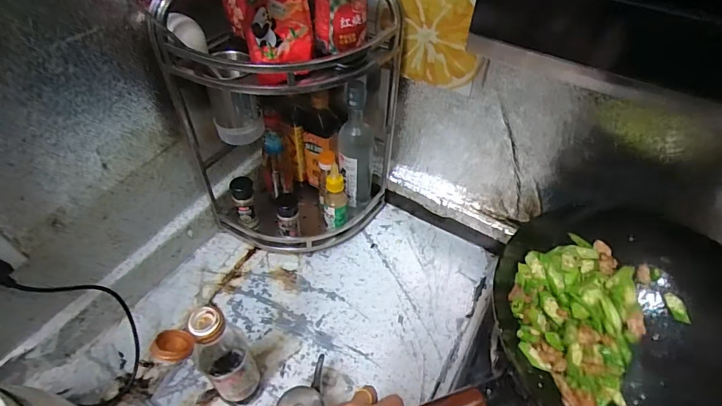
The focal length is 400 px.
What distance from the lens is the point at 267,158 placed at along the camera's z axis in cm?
74.8

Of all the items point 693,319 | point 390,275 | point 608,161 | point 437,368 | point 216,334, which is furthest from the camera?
point 390,275

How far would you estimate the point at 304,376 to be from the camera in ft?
2.049

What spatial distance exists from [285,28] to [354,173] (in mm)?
286

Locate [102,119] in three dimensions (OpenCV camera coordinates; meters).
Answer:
(-0.335, -0.108, 0.520)

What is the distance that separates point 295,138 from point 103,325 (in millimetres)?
443

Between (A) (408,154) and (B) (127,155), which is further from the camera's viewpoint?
(A) (408,154)

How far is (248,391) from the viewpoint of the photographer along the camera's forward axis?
57.0cm

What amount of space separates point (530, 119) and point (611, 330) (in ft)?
0.979

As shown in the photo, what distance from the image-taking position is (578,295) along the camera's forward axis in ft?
1.593

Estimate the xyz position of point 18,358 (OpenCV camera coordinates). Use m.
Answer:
(-0.474, 0.215, 0.556)

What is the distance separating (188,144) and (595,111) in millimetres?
602

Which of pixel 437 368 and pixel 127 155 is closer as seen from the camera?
pixel 127 155

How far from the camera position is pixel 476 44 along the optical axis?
484mm

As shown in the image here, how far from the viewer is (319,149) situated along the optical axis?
0.752 metres

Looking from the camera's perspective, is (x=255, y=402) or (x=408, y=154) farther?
(x=408, y=154)

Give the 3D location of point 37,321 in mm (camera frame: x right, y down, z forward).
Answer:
(-448, 164, 556)

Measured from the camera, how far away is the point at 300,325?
67.5cm

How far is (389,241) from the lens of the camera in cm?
79.5

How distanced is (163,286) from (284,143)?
1.107ft

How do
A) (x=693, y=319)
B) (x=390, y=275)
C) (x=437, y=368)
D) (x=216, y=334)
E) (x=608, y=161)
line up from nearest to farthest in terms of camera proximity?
(x=216, y=334) → (x=693, y=319) → (x=608, y=161) → (x=437, y=368) → (x=390, y=275)

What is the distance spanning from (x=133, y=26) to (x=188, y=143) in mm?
180

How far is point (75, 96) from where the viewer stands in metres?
0.481
